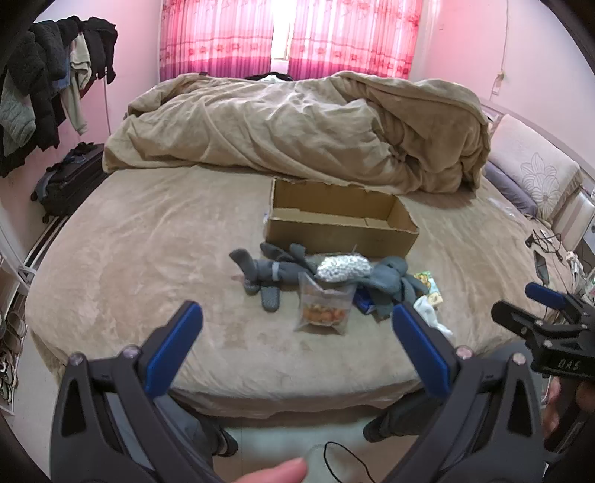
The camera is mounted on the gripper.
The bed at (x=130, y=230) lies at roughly 35.6 centimeters from the camera.
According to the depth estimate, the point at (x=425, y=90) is 38.3 centimeters from the camera.
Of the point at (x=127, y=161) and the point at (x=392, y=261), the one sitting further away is the point at (x=127, y=161).
